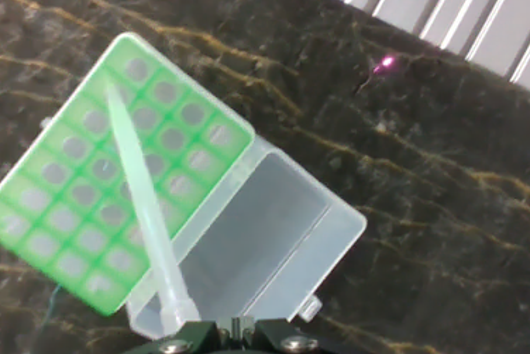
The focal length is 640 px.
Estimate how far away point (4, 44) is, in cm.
43.5
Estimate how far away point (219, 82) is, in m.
0.454
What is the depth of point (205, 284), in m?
0.470
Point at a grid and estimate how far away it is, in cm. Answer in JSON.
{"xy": [57, 210], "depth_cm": 32.6}
